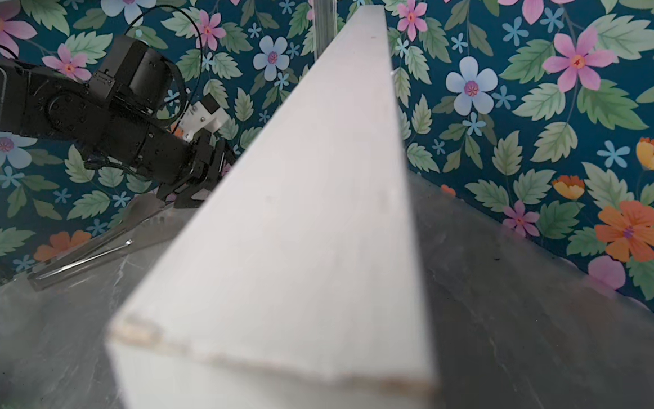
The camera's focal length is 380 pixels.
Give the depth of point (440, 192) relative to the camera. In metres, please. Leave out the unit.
0.71
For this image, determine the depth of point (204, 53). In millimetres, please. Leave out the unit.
701
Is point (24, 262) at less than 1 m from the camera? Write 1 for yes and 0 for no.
1
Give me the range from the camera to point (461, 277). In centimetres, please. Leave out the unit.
57
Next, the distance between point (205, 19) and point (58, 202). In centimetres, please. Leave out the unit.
43
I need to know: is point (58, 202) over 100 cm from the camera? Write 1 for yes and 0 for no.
0
